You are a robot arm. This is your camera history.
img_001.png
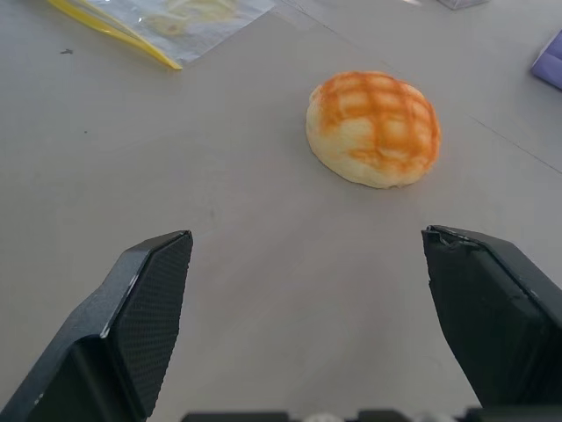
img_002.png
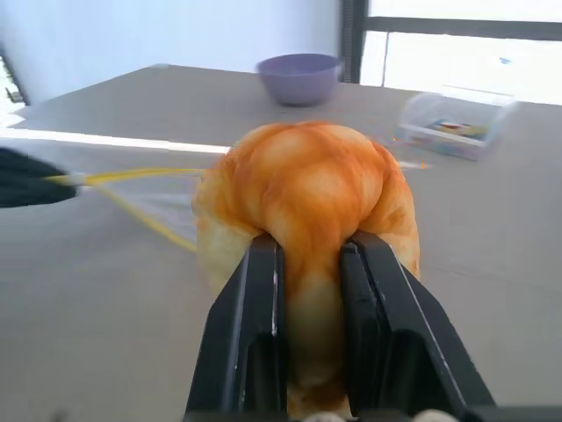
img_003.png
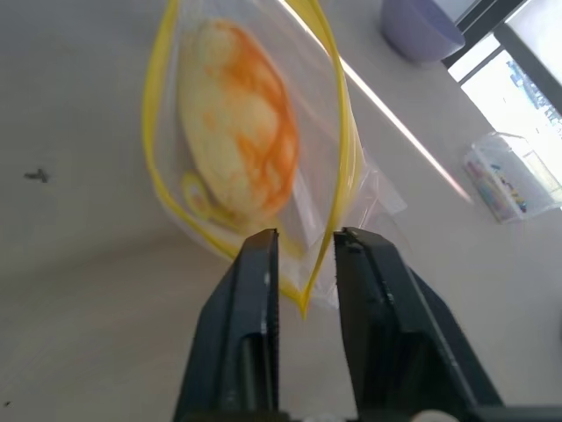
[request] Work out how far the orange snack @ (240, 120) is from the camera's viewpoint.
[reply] approximately 13.7 cm
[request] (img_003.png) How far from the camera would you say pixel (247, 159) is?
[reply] approximately 14.0 cm
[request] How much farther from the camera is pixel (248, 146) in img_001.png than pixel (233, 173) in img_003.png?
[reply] 9.1 cm
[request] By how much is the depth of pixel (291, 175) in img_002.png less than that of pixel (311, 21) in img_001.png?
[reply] 26.7 cm
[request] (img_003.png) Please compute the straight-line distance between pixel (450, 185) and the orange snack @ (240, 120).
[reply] approximately 30.1 cm
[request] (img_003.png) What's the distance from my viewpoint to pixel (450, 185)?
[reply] approximately 36.3 cm
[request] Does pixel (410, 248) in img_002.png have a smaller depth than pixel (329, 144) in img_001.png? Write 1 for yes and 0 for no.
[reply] 1
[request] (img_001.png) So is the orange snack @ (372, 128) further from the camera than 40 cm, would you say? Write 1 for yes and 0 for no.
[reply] 0
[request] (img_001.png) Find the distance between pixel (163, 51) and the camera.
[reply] approximately 27.5 cm
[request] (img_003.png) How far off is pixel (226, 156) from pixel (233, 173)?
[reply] approximately 0.8 cm
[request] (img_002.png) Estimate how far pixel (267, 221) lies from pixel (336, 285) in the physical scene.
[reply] approximately 2.2 cm
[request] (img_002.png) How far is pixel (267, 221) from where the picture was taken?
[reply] approximately 8.1 cm
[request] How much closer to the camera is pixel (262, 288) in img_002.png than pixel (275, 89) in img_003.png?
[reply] 7.6 cm
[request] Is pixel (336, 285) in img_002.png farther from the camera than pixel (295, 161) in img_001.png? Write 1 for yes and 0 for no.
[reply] 0
